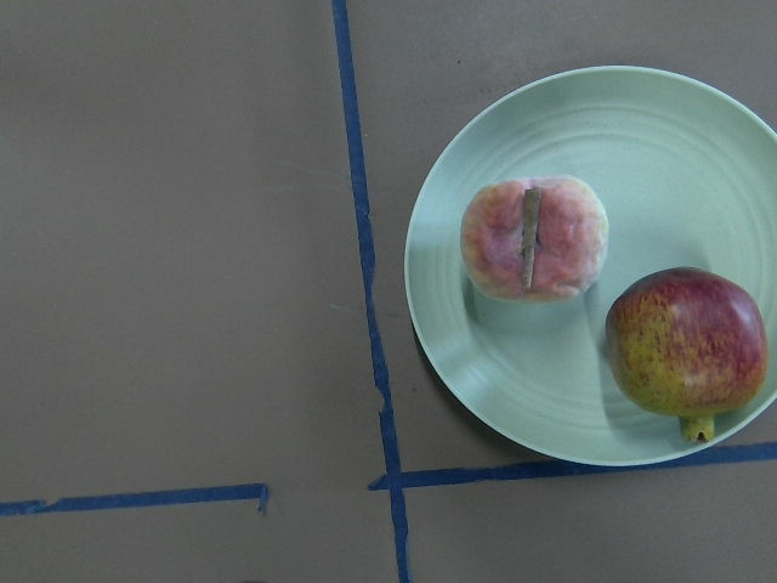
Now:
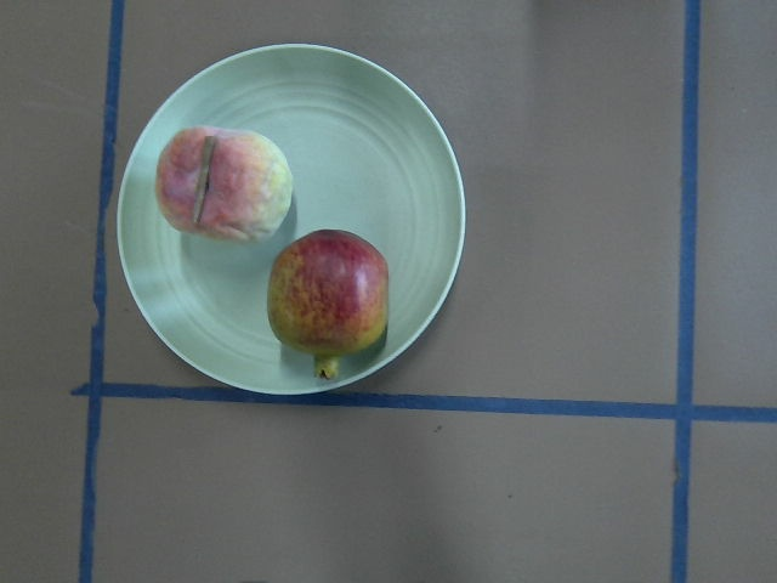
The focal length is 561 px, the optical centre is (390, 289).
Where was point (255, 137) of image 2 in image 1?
[576, 181]
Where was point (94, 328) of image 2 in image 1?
[381, 414]
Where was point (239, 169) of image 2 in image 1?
[576, 219]
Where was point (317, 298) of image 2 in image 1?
[708, 352]
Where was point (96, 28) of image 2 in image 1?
[327, 99]
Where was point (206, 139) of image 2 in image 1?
[528, 192]
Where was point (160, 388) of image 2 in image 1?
[467, 470]
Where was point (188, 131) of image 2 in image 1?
[501, 188]
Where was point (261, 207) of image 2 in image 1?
[598, 256]
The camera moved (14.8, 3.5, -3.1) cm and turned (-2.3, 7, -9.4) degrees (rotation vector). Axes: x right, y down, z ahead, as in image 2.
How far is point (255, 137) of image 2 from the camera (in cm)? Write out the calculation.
In image 1: (576, 181)
Lens distortion: small
With the camera's turn undone = (576, 181) rotated by (2.3, -7, 9.4) degrees = (520, 187)
Disparity in x = 520 - 255 = 265 px
Pixels from centre = 520 - 390 = 130 px
Depth = (focal length * move right - pixels from centre * move ahead) / disparity = (561 * 14.8 - 130 * (-3.1)) / 265 = (8302.8 - (-403)) / 265 = 8705.8 / 265 = 32.9 cm
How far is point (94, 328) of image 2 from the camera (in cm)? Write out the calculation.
In image 1: (381, 414)
Lens distortion: small
With the camera's turn undone = (381, 414) rotated by (2.3, -7, 9.4) degrees = (294, 383)
Disparity in x = 294 - 94 = 200 px
Pixels from centre = 294 - 390 = -96 px
Depth = (focal length * move right - pixels from centre * move ahead) / disparity = (561 * 14.8 - (-96) * (-3.1)) / 200 = (8302.8 - 297.6) / 200 = 8005.2 / 200 = 40.0 cm
